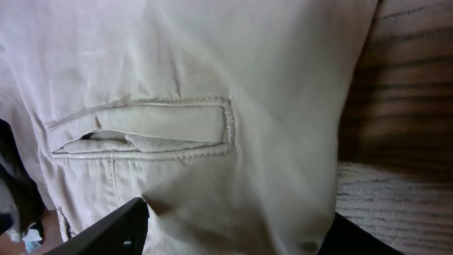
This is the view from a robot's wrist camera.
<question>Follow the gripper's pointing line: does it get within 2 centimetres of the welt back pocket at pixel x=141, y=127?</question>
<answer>no</answer>
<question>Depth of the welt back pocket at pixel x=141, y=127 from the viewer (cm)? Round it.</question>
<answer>12 centimetres.</answer>
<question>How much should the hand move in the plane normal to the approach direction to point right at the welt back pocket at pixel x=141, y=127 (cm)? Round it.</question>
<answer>Left 4 centimetres, up 2 centimetres.</answer>
